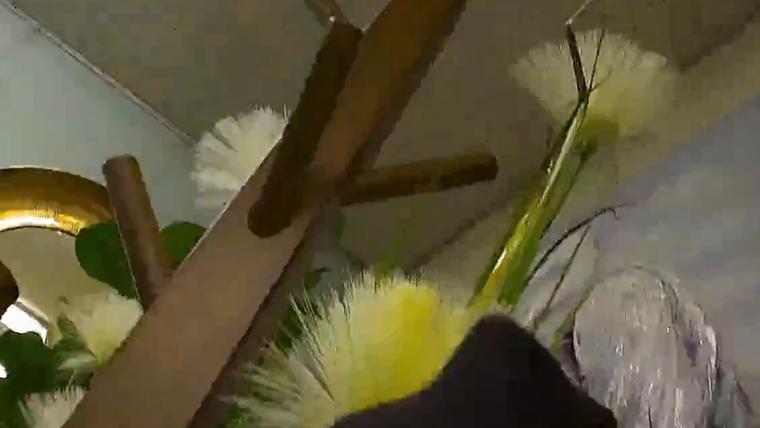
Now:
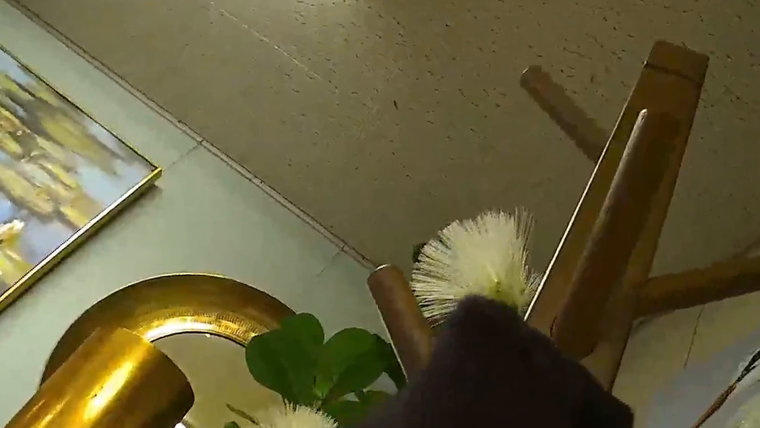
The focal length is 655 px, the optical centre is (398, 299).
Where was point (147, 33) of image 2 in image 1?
out of view
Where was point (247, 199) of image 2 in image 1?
[86, 89]
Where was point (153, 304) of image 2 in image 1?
out of view
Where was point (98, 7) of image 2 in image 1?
out of view
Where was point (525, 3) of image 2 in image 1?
out of view
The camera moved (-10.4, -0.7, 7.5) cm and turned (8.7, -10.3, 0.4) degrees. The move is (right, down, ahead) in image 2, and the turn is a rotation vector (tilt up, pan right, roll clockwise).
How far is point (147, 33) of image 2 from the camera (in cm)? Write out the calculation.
Same point in image 1: out of view, so can't triangulate
Depth by eye ≈ 179.2 cm
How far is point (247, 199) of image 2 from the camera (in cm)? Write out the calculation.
Same point in image 1: (86, 89)
Lens distortion: too large to triangulate
Depth by eye ≈ 195.8 cm
